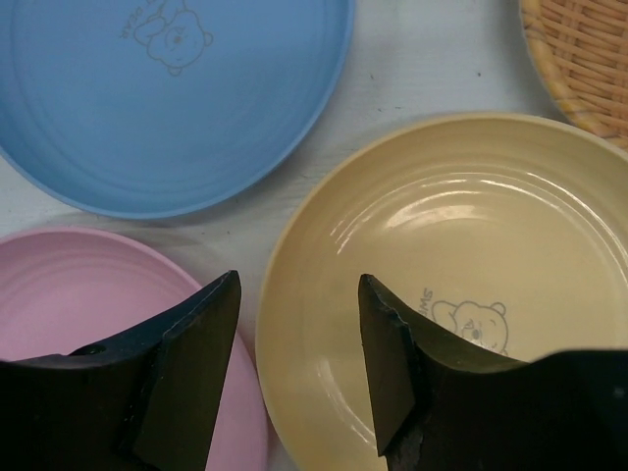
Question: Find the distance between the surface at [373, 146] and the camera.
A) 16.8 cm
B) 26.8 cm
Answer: A

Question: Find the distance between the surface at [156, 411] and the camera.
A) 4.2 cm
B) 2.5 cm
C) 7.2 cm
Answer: C

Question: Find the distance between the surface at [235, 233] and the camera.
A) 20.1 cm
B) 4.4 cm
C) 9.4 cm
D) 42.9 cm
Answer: A

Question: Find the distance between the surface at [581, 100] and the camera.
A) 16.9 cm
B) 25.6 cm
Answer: A

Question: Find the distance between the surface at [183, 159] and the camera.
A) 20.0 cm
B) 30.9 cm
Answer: A

